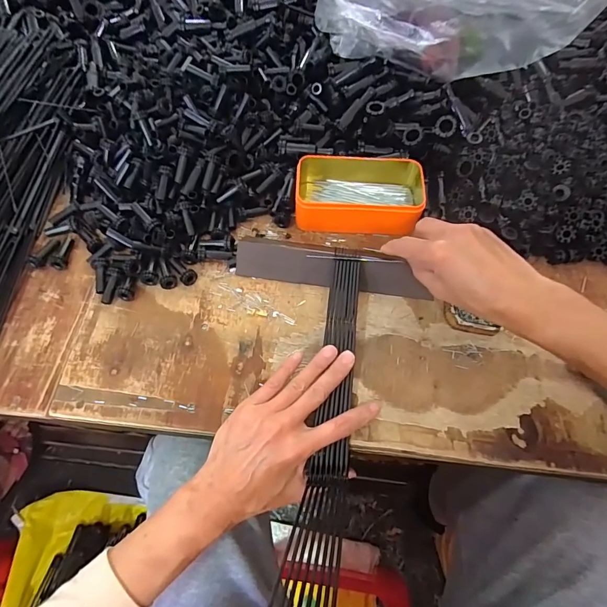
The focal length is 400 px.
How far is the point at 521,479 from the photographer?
0.45 m

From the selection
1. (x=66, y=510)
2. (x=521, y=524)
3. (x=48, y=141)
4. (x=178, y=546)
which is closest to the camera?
(x=178, y=546)

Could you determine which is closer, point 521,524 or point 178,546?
point 178,546

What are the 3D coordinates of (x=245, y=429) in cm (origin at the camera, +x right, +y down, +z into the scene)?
(-5.1, 11.1, 34.6)

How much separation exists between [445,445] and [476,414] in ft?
0.15

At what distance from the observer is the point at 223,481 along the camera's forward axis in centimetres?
34.2

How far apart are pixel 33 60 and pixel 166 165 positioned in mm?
240

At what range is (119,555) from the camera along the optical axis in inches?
12.23

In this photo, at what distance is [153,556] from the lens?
0.31 m

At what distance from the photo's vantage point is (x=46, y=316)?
1.353 feet

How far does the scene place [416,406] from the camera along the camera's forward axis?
38.5 cm

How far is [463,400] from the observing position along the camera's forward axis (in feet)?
1.28

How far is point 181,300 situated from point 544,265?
1.351 feet

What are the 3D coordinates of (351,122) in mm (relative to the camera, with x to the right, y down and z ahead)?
(60, -224, 490)

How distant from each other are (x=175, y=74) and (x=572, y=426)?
0.56 meters

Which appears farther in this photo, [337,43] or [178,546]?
[337,43]

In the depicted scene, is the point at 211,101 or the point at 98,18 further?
the point at 98,18

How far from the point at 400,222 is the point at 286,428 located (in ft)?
0.86

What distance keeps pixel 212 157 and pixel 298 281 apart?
17.1 cm

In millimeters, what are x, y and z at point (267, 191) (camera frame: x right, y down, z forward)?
(-43, -133, 470)

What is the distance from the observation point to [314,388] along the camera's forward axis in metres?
0.36

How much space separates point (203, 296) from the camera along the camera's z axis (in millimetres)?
430

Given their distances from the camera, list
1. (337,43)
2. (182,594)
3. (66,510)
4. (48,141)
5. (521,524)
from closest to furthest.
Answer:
(182,594), (521,524), (48,141), (337,43), (66,510)
